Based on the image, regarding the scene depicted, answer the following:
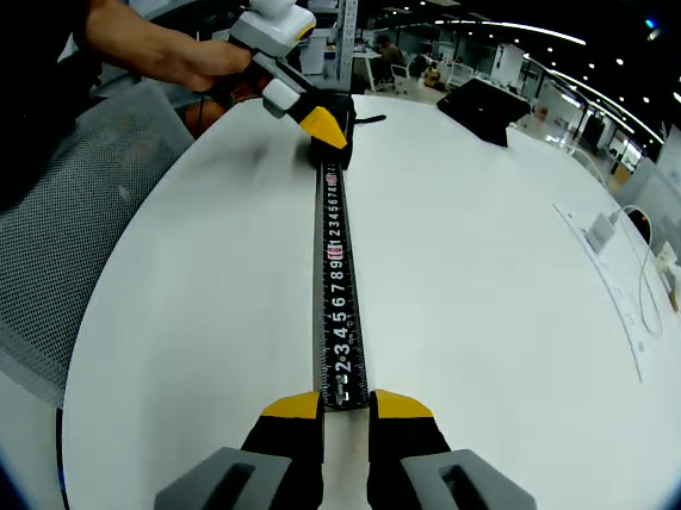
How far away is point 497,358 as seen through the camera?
0.140 meters

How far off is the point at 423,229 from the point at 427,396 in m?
0.143

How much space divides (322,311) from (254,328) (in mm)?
47

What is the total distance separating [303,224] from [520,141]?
2.117 feet

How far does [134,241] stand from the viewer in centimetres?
19.3

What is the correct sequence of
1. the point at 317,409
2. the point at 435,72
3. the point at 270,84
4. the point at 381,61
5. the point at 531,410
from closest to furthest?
the point at 317,409 < the point at 531,410 < the point at 270,84 < the point at 381,61 < the point at 435,72

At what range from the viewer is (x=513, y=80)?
10.798 ft

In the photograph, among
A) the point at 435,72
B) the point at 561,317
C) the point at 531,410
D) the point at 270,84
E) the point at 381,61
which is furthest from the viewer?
the point at 435,72

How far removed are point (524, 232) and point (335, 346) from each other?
0.817ft

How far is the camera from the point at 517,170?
0.347m

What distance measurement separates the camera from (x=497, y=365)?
13.7cm

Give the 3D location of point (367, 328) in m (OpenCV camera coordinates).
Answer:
(0.017, 0.046, 0.154)

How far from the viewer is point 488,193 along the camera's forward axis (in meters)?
0.276

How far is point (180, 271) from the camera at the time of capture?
0.174m

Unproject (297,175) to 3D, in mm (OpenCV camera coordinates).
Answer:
(-47, -87, 265)

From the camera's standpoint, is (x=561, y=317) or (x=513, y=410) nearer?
(x=513, y=410)

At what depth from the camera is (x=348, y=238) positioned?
18.9 cm

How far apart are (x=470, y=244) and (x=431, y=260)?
0.166ft

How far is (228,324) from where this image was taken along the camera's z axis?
14.9cm

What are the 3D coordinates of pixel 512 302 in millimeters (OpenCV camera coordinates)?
(142, 37, 171)

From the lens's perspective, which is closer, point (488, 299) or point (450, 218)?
point (488, 299)

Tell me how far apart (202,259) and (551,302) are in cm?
31.2

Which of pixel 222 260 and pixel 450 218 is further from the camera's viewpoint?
pixel 450 218
